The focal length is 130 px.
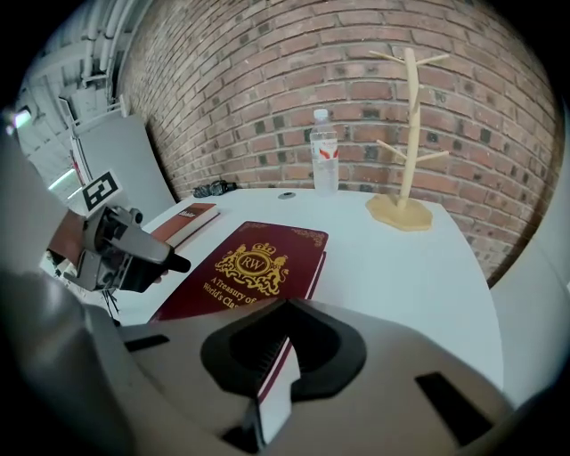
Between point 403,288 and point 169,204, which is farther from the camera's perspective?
point 169,204

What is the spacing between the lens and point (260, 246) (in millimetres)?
182

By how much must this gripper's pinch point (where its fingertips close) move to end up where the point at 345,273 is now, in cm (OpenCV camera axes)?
(8.9, 0.6, 7.1)

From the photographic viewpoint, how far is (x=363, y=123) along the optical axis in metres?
0.273

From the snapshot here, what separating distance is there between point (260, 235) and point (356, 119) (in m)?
0.389

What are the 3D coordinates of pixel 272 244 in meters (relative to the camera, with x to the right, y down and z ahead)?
(-0.020, 0.016, 0.180)

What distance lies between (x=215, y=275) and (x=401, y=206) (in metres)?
0.372

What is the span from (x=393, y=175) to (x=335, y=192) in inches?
7.36

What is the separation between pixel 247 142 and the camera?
45.6 centimetres

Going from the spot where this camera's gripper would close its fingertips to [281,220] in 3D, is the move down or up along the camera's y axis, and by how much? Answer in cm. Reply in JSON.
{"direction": "up", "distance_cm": 8.1}

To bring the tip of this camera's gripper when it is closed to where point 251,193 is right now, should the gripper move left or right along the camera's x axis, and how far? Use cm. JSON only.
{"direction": "left", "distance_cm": 13.6}

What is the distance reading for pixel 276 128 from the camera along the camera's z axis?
38.2cm

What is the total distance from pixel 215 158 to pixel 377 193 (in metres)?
0.702

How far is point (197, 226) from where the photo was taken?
349mm

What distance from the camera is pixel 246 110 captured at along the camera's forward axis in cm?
37.2

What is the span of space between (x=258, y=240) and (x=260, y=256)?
3.2 centimetres

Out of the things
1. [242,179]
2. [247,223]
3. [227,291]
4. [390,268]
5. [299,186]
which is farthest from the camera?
[242,179]

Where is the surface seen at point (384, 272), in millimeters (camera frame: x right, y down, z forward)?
(139, 57, 164)

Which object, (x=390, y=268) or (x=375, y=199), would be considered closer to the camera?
(x=390, y=268)

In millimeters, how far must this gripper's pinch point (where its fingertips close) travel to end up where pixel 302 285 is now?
31

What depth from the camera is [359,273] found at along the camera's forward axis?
0.566 feet

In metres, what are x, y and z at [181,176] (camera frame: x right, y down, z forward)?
(-0.790, -0.414, 0.806)

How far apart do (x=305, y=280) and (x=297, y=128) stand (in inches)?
17.21

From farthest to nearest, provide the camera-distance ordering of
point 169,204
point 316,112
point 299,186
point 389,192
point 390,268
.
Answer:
point 169,204 > point 299,186 > point 389,192 > point 316,112 > point 390,268

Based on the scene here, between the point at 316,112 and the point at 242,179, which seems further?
the point at 242,179

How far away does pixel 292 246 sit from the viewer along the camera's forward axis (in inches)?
6.75

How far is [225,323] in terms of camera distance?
0.064 meters
